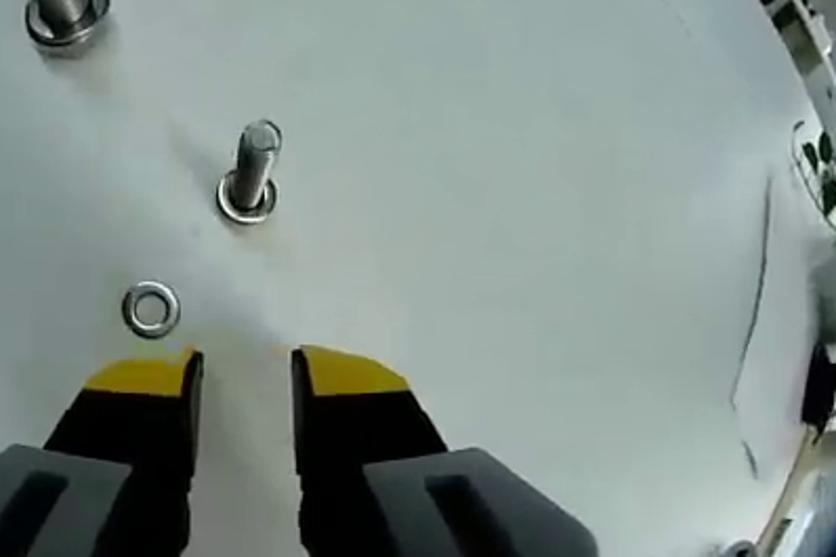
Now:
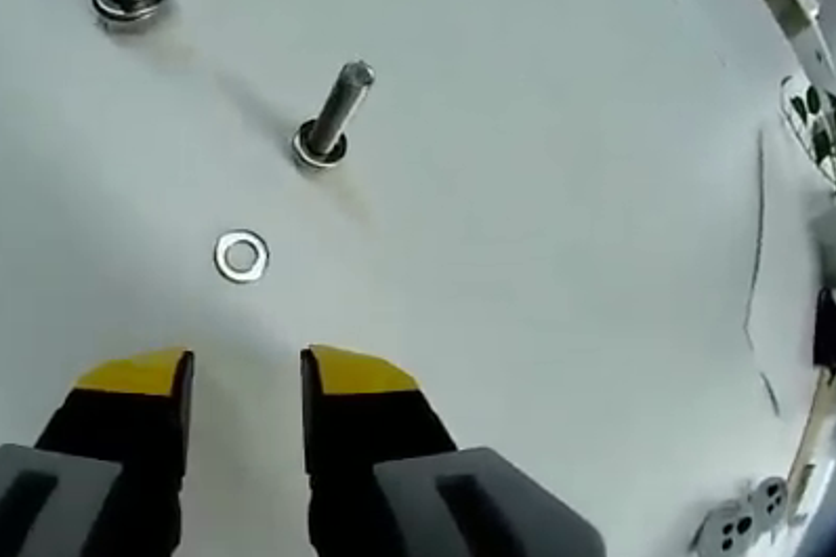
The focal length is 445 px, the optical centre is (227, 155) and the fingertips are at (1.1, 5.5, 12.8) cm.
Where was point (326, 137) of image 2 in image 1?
[249, 193]
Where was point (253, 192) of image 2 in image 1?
[171, 241]
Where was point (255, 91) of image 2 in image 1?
[184, 129]
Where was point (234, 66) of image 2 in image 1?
[164, 99]
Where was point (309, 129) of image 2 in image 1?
[231, 184]
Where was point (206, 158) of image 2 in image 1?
[125, 201]
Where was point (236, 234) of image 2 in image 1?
[147, 286]
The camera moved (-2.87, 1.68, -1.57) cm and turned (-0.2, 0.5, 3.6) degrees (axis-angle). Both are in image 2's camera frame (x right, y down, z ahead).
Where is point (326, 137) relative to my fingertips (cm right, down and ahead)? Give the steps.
In image 1: (249, 193)
Lens distortion: small
Corrected for the turn = (249, 193) rotated by (0.2, -0.5, -3.6) degrees = (247, 190)
Shift in x = 247 - 326 = -79 px
Pixels from centre = 247 - 227 = 20 px
Depth = (focal length * move right - pixels from centre * move ahead) / shift = (445 * (-2.87) - 20 * (-1.57)) / (-79) = (-1277.15 - (-31.4)) / (-79) = -1245.75 / (-79) = 15.8 cm
Right of the camera = (x - centre x) * depth / focal length = (326 - 227) * 15.8 / 445 = 3.5 cm
Down from the camera = (y - centre y) * depth / focal length = (137 - 155) * 15.8 / 445 = -0.6 cm
Offset = (right, down, depth) - fingertips = (3.5, -0.6, 15.8) - (1.1, 5.5, 12.8) = (2.4, -6.1, 3.0) cm
Between the fingers? no
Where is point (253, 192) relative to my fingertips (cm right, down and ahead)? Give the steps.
In image 1: (171, 241)
Lens distortion: small
Corrected for the turn = (171, 241) rotated by (0.2, -0.5, -3.6) degrees = (173, 243)
Shift in x = 173 - 253 = -80 px
Pixels from centre = 173 - 227 = -54 px
Depth = (focal length * move right - pixels from centre * move ahead) / shift = (445 * (-2.87) - (-54) * (-1.57)) / (-80) = (-1277.15 - 84.78) / (-80) = -1361.93 / (-80) = 17.0 cm
Right of the camera = (x - centre x) * depth / focal length = (253 - 227) * 17.0 / 445 = 1.0 cm
Down from the camera = (y - centre y) * depth / focal length = (192 - 155) * 17.0 / 445 = 1.4 cm
Offset = (right, down, depth) - fingertips = (1.0, 1.4, 17.0) - (1.1, 5.5, 12.8) = (-0.1, -4.1, 4.2) cm
Between the fingers? no
